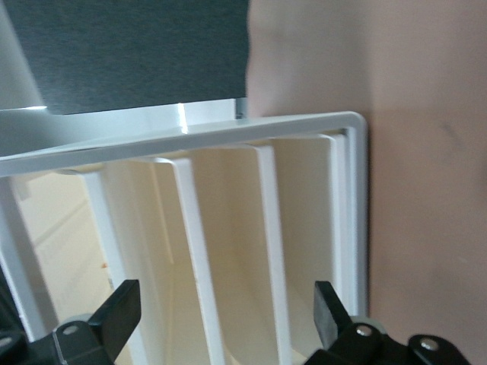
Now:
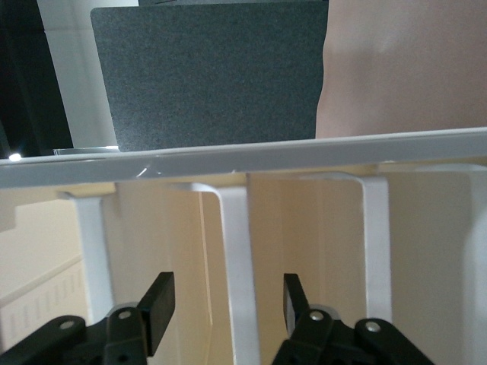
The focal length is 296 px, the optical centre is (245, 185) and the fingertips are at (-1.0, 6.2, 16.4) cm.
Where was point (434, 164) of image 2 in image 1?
[302, 135]
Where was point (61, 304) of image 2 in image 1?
[70, 239]
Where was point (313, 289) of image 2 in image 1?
[244, 224]
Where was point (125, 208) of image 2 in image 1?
[111, 175]
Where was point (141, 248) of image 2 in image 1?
[122, 201]
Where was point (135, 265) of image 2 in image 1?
[121, 213]
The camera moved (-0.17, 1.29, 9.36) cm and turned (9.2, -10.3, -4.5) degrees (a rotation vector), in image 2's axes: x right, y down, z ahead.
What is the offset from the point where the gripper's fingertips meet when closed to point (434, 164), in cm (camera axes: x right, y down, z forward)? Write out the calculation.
In image 1: (302, 135)
Lens distortion: small
Without the rotation = (302, 135) rotated by (-9.2, 10.3, 4.5) degrees = (361, 189)
Shift in x = 361 - 434 = -73 px
Pixels from centre = 361 - 245 = 116 px
Depth = (focal length * move right - pixels from centre * move ahead) / shift = (296 * (-0.17) - 116 * 9.36) / (-73) = (-50.32 - 1085.76) / (-73) = -1136.08 / (-73) = 15.6 cm
Right of the camera = (x - centre x) * depth / focal length = (434 - 245) * 15.6 / 296 = 10.0 cm
Down from the camera = (y - centre y) * depth / focal length = (164 - 185) * 15.6 / 296 = -1.1 cm
Offset = (right, down, depth) - fingertips = (10.0, -1.1, 15.6) - (-1.0, 6.2, 16.4) = (11.0, -7.3, -0.8) cm
Would the fingertips close on that exact spot? no
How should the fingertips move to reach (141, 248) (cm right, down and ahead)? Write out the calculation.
In image 1: (122, 201)
Lens distortion: small
Without the rotation = (122, 201) rotated by (-9.2, 10.3, 4.5) degrees = (176, 240)
Shift in x = 176 - 141 = 35 px
Pixels from centre = 176 - 245 = -69 px
Depth = (focal length * move right - pixels from centre * move ahead) / shift = (296 * (-0.17) - (-69) * 9.36) / 35 = (-50.32 - (-645.84)) / 35 = 595.52 / 35 = 17.0 cm
Right of the camera = (x - centre x) * depth / focal length = (141 - 245) * 17.0 / 296 = -6.0 cm
Down from the camera = (y - centre y) * depth / focal length = (248 - 185) * 17.0 / 296 = 3.6 cm
Offset = (right, down, depth) - fingertips = (-6.0, 3.6, 17.0) - (-1.0, 6.2, 16.4) = (-5.0, -2.6, 0.6) cm
Would the fingertips close on that exact spot? no
